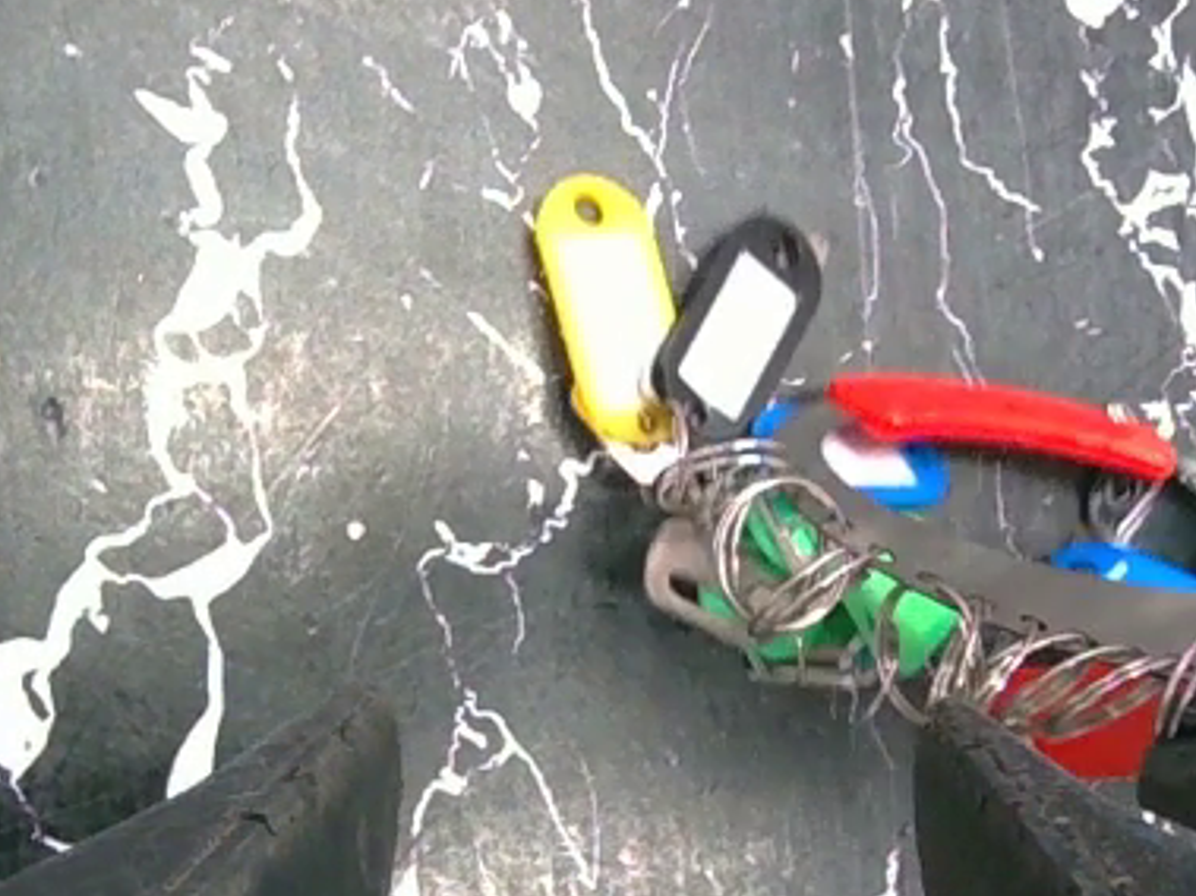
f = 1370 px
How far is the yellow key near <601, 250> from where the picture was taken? 0.237 metres
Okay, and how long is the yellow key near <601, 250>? 0.049 metres
